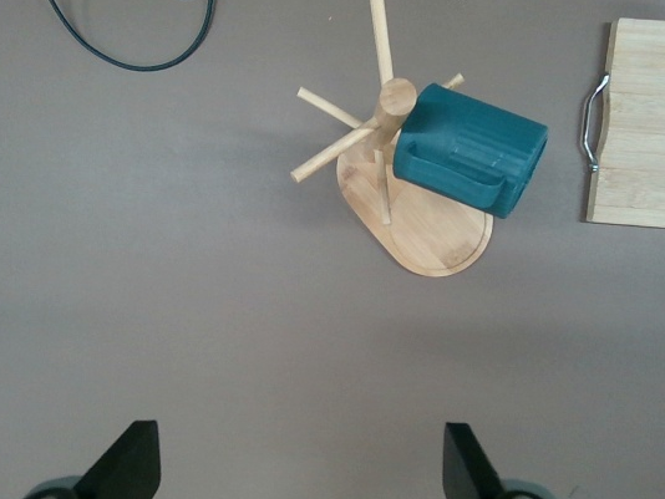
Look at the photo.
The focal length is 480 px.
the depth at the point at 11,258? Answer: 621 mm or so.
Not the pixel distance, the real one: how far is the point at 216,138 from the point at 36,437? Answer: 467 mm
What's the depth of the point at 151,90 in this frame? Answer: The depth is 606 mm.
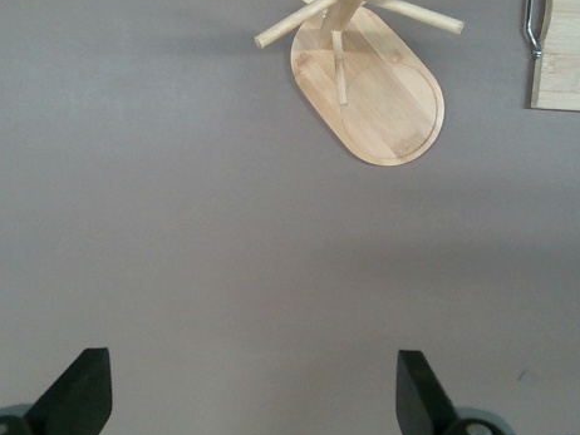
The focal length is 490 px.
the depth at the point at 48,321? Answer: 646 mm or so.
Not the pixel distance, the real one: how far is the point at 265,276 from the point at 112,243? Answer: 203 mm
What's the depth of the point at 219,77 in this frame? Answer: The depth is 598 mm.
